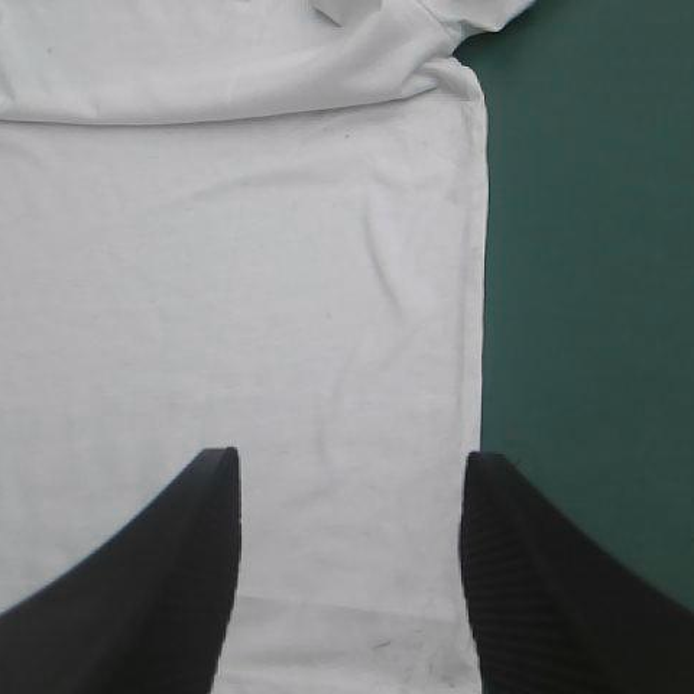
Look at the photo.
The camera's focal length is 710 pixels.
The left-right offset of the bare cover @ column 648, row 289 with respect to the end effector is 163 mm right.
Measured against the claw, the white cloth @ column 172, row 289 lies left.
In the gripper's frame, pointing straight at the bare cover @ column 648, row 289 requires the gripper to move down.
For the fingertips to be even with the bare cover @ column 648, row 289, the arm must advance 265 mm.
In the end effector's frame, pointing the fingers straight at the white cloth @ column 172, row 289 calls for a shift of 108 mm left and 71 mm down.
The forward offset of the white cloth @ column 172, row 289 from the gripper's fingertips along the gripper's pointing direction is 319 mm.
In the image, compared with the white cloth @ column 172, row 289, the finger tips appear lower.
